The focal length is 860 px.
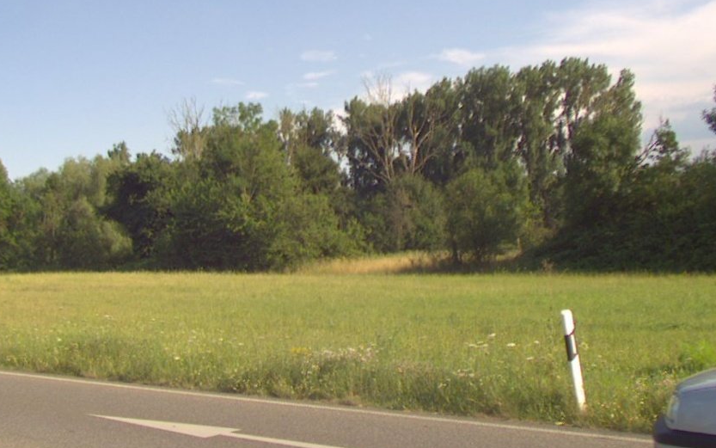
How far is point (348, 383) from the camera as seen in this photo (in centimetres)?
1020

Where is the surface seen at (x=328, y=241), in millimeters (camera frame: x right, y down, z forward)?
(-2433, 1345, 67511)

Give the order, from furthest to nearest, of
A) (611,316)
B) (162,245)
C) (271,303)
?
(162,245)
(271,303)
(611,316)

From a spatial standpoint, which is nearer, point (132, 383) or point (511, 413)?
point (511, 413)

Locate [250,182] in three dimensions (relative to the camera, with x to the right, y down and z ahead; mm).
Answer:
(-8552, -3134, 67100)

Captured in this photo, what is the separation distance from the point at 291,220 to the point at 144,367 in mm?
57111

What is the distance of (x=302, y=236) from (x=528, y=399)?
52.9 metres

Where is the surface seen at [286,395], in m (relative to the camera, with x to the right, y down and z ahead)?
(-0.86, 2.00, 10.21)

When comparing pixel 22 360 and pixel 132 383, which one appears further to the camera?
pixel 22 360

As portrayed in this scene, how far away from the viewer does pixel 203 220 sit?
67.7 meters

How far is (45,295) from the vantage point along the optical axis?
3124 cm

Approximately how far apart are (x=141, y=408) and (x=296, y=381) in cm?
216

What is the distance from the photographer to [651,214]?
146 feet

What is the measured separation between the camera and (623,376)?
1000 cm

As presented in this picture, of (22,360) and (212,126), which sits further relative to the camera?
(212,126)

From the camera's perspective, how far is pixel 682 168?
4119 cm

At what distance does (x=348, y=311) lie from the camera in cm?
2152

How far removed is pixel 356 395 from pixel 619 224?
37681 mm

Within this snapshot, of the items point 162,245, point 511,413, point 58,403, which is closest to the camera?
point 511,413

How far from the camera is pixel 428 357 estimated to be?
1194 centimetres

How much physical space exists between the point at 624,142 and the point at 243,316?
29394 mm

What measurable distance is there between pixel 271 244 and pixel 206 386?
54.8 m

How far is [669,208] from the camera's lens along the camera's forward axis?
141 ft
